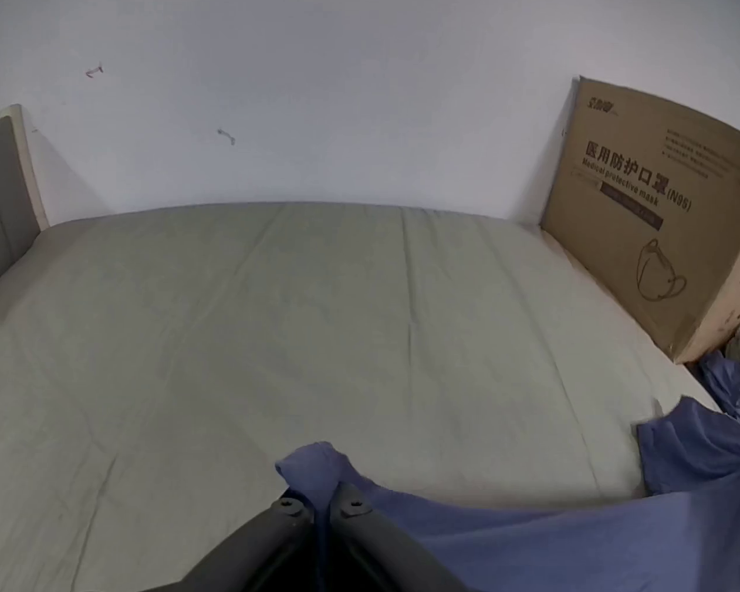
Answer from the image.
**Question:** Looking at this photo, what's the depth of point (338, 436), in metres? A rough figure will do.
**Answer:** I'd estimate 0.29 metres.

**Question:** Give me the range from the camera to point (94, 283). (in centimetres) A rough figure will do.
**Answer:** About 44 centimetres from the camera.

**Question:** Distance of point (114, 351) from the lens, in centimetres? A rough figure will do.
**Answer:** Its depth is about 33 centimetres.

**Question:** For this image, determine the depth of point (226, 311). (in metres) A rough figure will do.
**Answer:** The depth is 0.42 metres.

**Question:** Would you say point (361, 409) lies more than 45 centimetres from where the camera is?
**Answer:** No

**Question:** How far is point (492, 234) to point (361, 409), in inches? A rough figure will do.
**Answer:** They're about 25 inches apart.

